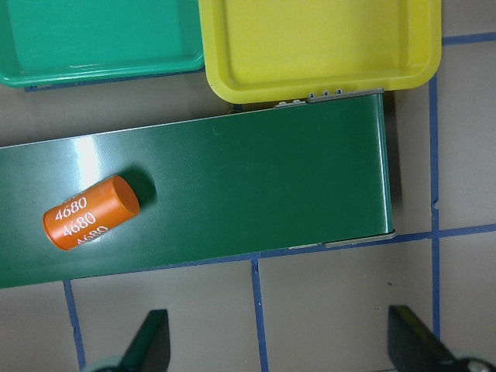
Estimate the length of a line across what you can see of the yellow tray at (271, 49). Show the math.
Actual size ≈ 26.5 cm
Edges: (204, 51), (440, 51)
Size in the image = 440 - 204 = 236 px
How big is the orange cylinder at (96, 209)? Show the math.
Actual size ≈ 9.7 cm
Edges: (48, 237), (132, 190)
Size in the image = sqrt((132 - 48)^2 + (237 - 190)^2) = 96 px
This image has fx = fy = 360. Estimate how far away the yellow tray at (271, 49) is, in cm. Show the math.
Distance from the camera = focal length * actual size / size in the image = 360 * 26.5 / 236 = 40.4 cm
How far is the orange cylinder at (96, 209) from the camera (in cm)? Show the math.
Distance from the camera = focal length * actual size / size in the image = 360 * 9.7 / 96 = 36.4 cm
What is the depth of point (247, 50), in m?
0.425
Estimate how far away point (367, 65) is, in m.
0.432
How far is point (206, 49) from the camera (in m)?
0.397
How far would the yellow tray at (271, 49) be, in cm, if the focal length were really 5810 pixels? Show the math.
Distance from the camera = focal length * actual size / size in the image = 5810 * 26.5 / 236 = 652.4 cm
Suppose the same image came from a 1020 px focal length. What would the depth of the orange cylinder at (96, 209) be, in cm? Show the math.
Distance from the camera = focal length * actual size / size in the image = 1020 * 9.7 / 96 = 103.1 cm
